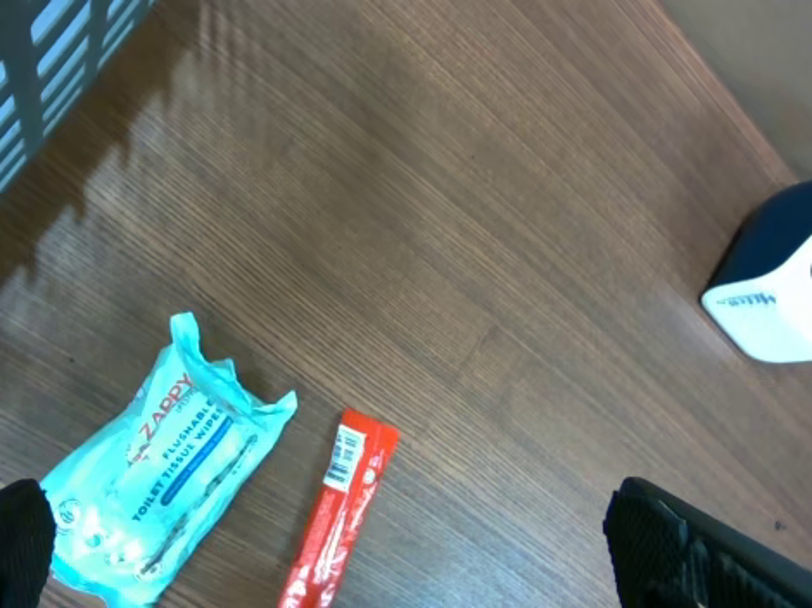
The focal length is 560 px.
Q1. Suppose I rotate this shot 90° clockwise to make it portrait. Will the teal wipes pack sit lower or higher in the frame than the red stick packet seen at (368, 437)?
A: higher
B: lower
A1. A: higher

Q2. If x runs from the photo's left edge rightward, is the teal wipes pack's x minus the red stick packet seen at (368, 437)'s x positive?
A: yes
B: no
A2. B: no

